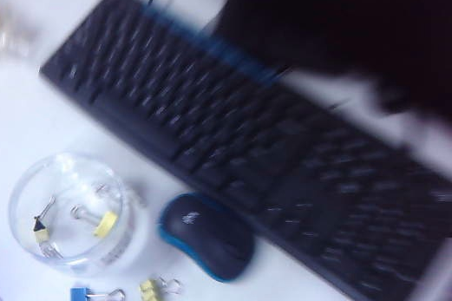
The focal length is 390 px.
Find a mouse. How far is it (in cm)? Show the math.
Pixel: (196, 224)
Edges: (169, 203), (247, 264)
Span in pixels = √((247 − 169)² + (264 − 203)²) = 99 px
True span ≈ 8.9 cm
Distance from the camera = focal length × true span ÷ span in pixels = 390 × 8.9 ÷ 99 = 35.1 cm
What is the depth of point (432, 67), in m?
0.36
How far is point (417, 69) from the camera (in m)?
0.38
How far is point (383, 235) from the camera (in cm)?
34.6
